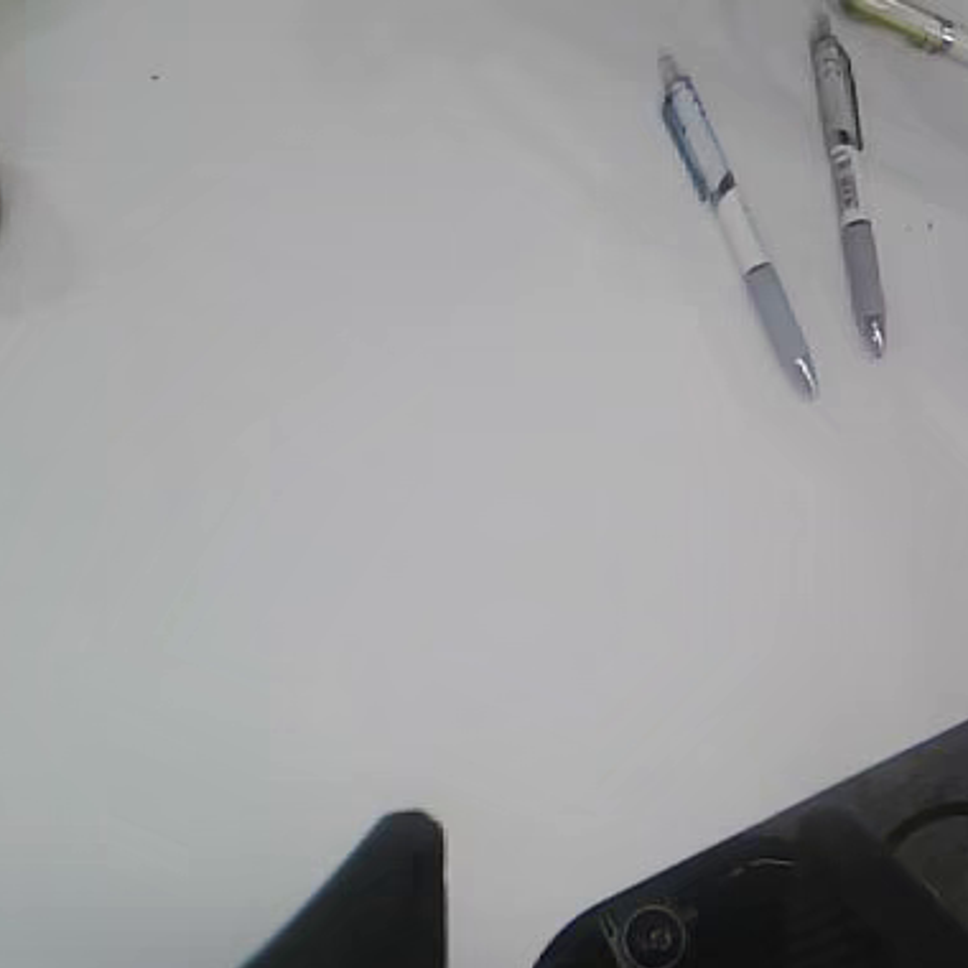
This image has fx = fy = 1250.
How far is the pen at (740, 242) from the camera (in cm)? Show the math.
True span ~ 14.8 cm
Opposite edges: (659, 60), (808, 395)
Apparent span = sqrt((808 - 659)**2 + (395 - 60)**2) = 367 px
Distance = focal length * true span / apparent span = 1250 * 14.8 / 367 = 50.4 cm
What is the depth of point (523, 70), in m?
0.49
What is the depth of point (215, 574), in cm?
41.6
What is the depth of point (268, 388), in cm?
43.5
